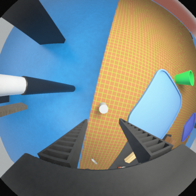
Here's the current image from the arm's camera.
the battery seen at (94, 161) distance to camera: 27.5 centimetres
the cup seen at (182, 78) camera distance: 19.6 centimetres
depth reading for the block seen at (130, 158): 26.4 centimetres
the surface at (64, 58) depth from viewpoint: 97.0 centimetres
